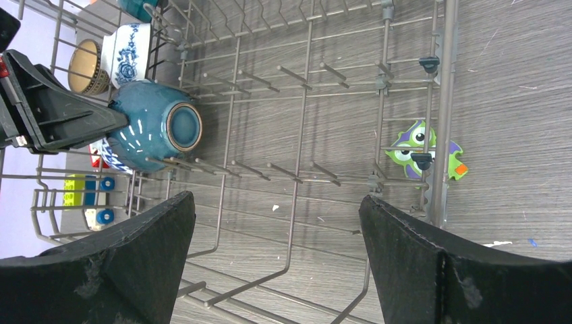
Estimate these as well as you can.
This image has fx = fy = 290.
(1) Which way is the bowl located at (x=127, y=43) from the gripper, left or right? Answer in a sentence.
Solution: Compared with the jaws, the bowl located at (x=127, y=43) is off to the left.
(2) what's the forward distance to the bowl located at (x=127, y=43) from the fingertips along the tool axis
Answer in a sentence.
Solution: In the gripper's forward direction, the gap from the tips to the bowl located at (x=127, y=43) measures 0.304 meters.
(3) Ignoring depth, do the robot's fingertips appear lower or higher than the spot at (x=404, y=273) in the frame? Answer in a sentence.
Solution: The robot's fingertips are higher in the frame.
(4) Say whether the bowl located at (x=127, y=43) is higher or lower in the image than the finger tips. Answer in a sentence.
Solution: In the image, the bowl located at (x=127, y=43) appears higher than the finger tips.
